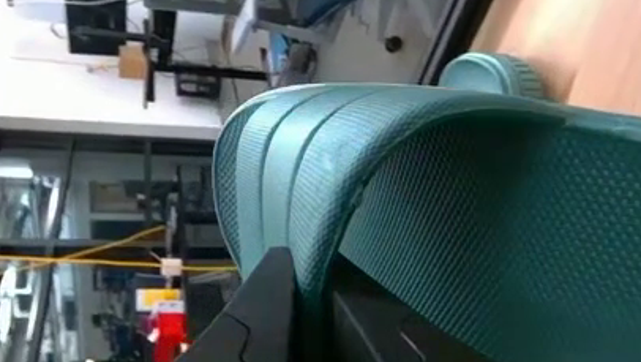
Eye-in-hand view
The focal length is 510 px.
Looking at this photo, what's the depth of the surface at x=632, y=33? 8.2 inches
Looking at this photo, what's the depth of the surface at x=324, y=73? 127.9 inches
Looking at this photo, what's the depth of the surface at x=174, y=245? 113.7 inches
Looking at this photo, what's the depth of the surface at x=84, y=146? 202.0 inches
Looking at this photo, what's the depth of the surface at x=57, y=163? 187.8 inches
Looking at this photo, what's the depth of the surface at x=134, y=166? 206.4 inches
